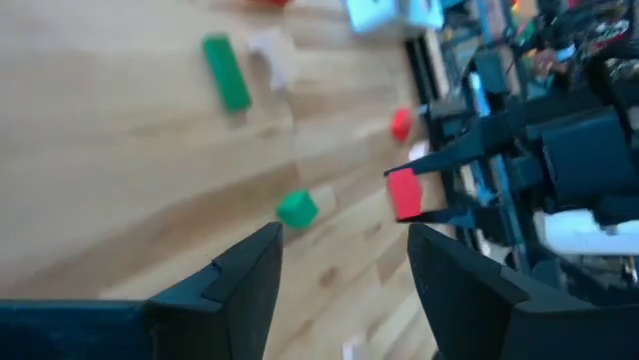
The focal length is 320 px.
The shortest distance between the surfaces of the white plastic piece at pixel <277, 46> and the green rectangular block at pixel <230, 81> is 3.1 cm.
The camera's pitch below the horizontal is 43 deg.
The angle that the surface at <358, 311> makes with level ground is 0 deg.
